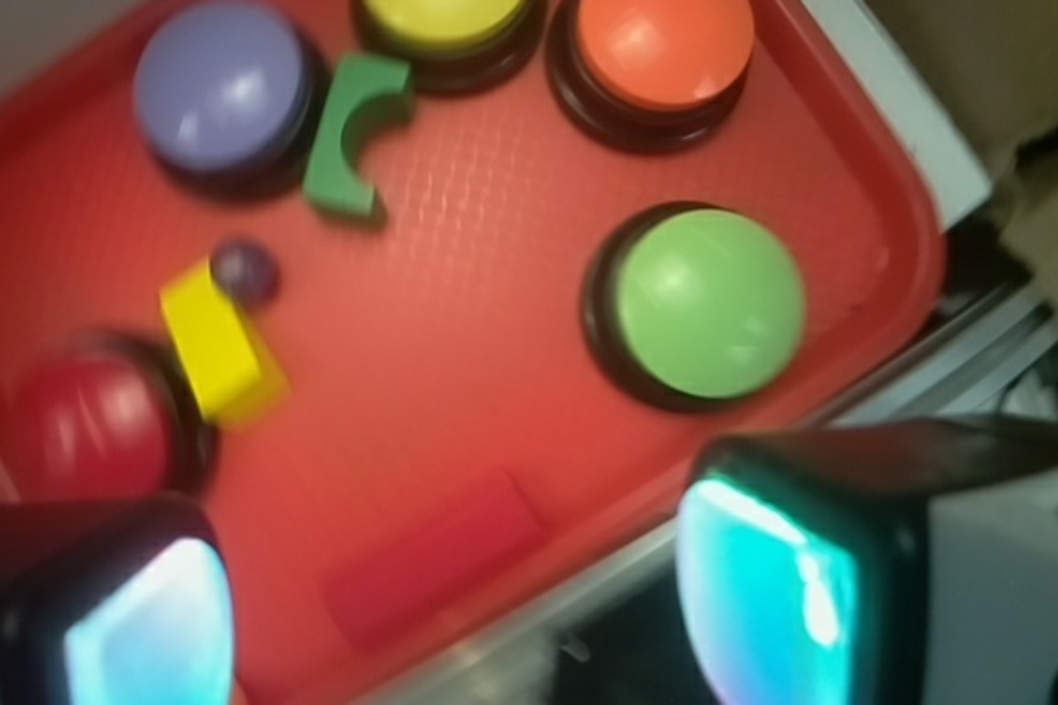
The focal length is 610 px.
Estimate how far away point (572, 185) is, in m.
0.262
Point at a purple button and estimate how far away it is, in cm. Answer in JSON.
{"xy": [223, 72], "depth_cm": 23.3}
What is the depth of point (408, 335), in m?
0.257
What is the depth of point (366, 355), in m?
0.257
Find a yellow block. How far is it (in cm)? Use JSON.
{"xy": [236, 377], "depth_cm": 23.6}
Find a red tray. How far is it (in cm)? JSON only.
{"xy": [426, 336], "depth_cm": 25.7}
